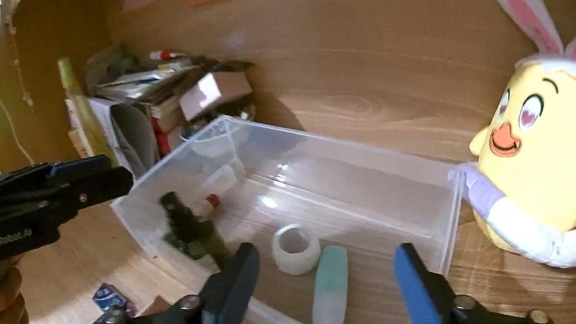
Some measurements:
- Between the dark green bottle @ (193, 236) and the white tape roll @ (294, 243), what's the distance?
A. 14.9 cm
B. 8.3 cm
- B. 8.3 cm
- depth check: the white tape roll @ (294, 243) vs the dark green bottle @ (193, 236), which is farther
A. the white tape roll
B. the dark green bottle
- A. the white tape roll
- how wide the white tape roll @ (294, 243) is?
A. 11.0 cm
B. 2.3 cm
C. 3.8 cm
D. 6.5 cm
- C. 3.8 cm
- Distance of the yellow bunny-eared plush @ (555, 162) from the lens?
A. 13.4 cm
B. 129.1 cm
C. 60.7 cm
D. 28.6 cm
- A. 13.4 cm
